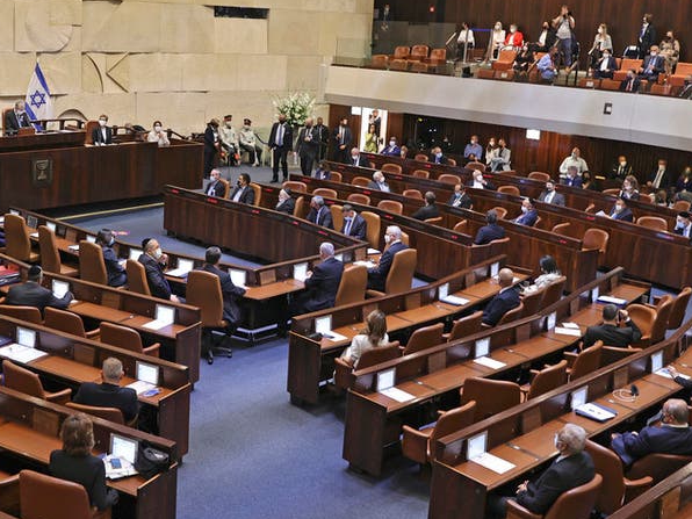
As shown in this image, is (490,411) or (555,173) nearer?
(490,411)

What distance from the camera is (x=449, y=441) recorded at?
261 inches

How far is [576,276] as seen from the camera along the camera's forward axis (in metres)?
13.6

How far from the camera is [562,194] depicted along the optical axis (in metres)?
17.0

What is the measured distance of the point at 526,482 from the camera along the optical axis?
22.1 ft

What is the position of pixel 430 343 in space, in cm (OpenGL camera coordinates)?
(78, -78, -912)

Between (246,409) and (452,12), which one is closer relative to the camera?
(246,409)

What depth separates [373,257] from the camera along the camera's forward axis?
12.5 metres

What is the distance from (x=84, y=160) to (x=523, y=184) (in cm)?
795

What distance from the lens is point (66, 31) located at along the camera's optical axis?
741 inches

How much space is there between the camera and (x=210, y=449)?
8122 millimetres

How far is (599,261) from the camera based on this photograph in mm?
14831

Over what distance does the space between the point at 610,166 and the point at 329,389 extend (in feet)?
44.2

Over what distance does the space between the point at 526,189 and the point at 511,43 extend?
21.9 ft

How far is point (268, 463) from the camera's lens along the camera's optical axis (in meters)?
7.98

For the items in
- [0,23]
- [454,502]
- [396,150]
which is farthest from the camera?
[396,150]

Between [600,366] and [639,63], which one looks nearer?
[600,366]

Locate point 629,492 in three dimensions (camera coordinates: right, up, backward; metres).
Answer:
(1.94, -1.61, -6.85)

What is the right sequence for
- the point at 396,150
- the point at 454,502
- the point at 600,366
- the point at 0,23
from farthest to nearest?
the point at 396,150
the point at 0,23
the point at 600,366
the point at 454,502

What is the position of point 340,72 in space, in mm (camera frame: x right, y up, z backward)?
(-145, 4554, -23572)

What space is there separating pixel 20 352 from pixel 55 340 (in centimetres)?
32

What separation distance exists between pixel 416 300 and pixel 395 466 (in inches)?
110

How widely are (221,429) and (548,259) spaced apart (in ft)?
15.1
